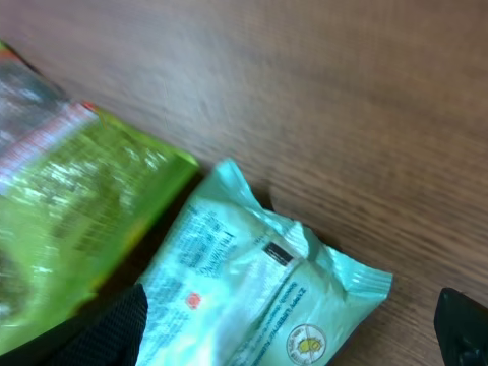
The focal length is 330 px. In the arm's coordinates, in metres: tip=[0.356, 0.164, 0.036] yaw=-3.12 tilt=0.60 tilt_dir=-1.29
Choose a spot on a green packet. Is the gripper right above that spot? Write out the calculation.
Green packet: pixel (260, 298)
Where the gripper would land: (296, 295)
Error right in the image: about -0.012 m
Error up in the image: about -0.002 m
Image right, in the arm's axes = (cos(yaw), sin(yaw)) = (cos(-3.12), sin(-3.12)) = (-1.000, -0.022)
Image up, in the arm's axes = (-sin(yaw), cos(yaw)) = (0.022, -1.000)
Move = error right * image right + error up * image up = -0.012 * (-1.000, -0.022) + (-0.002) * (0.022, -1.000) = (0.012, 0.002) m
Target = tip + move = (0.356, 0.164) + (0.012, 0.002) = (0.368, 0.166) m
Length of the move = sqrt(0.012^2 + 0.002^2) = 0.012 m
Lined up (within 0.02 m)? 0.012 < 0.02, so yes
